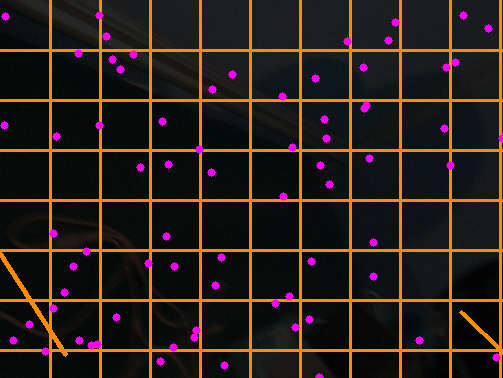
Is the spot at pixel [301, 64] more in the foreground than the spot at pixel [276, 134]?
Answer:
Yes
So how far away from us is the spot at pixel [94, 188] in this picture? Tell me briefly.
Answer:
292 mm from the camera.
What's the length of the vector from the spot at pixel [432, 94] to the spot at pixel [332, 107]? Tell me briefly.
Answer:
I'd say 219 mm.
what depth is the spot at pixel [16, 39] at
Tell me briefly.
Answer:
Looks like 288 mm.
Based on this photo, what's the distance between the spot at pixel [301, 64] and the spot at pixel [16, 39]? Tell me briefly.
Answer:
About 397 mm, straight-line.
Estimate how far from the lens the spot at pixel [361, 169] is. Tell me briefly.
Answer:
Somewhere near 811 mm.
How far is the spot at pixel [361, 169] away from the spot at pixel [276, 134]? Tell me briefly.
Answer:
Estimated: 278 mm.
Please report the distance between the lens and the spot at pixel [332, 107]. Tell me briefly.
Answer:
657 mm.
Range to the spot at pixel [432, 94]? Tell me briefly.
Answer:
Approximately 719 mm.
